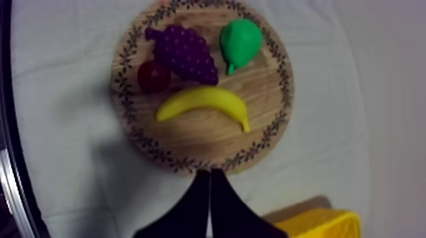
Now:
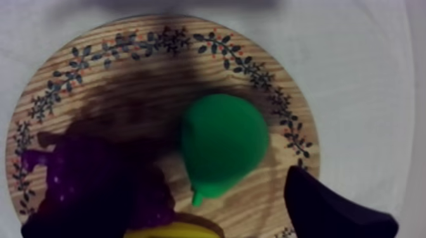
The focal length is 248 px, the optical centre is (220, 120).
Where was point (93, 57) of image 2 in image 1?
[181, 3]
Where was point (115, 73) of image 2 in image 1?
[191, 11]
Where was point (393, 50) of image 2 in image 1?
[327, 22]
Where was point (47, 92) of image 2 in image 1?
[156, 14]
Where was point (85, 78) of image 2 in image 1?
[176, 11]
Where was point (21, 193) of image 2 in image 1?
[121, 66]
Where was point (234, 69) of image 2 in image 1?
[243, 17]
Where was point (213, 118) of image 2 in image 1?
[239, 22]
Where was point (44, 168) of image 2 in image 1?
[143, 51]
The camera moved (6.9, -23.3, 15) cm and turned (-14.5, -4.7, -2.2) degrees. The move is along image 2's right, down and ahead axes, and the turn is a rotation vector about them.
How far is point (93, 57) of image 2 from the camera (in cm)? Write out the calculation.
In image 1: (181, 3)
Lens distortion: too large to triangulate
Depth by eye ≈ 16.3 cm
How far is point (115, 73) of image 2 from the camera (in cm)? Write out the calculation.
In image 1: (191, 11)
Lens distortion: too large to triangulate
Depth by eye ≈ 17.2 cm
